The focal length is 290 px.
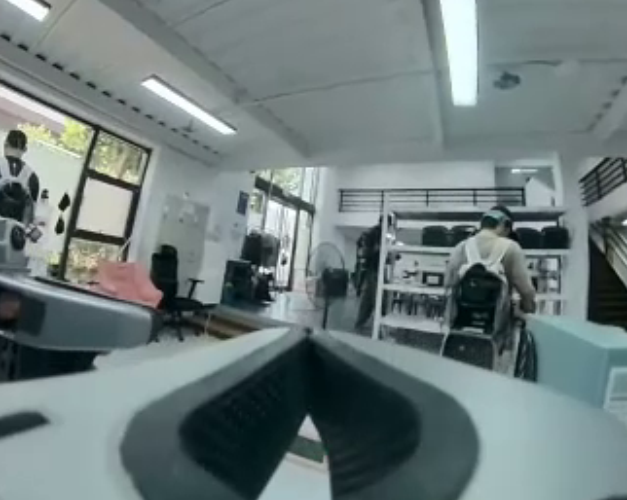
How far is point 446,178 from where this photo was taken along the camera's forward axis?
285.85 inches

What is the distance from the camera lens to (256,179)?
17.578 feet

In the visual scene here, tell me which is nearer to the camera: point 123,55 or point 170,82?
point 123,55

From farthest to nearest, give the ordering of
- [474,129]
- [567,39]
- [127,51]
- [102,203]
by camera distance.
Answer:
[102,203], [474,129], [127,51], [567,39]

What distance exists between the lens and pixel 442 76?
209.3cm

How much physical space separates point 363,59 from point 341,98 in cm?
67.2

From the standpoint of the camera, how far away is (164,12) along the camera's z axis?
1.669 metres

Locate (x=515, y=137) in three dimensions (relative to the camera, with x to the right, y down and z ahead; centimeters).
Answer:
(245.2, -126.7, 295.7)

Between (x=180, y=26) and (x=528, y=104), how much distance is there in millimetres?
3346

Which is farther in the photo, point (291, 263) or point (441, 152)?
point (291, 263)

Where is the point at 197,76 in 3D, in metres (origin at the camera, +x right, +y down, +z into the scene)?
(-1.098, -1.577, 2.320)

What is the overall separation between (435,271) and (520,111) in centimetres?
193.3

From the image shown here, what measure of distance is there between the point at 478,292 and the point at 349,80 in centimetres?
211.2

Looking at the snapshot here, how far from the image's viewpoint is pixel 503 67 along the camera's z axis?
6.222ft

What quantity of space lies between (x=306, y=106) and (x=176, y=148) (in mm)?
2340

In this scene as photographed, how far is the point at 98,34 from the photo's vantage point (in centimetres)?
186.1

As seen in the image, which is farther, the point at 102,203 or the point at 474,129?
the point at 102,203

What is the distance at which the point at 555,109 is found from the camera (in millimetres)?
2300

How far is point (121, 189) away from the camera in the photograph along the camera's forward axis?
3830mm

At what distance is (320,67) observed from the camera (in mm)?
2289

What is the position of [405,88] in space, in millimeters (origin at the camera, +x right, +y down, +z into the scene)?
(897, -1512, 2449)

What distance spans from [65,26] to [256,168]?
10.754 feet

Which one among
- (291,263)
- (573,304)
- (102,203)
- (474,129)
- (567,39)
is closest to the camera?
(567,39)
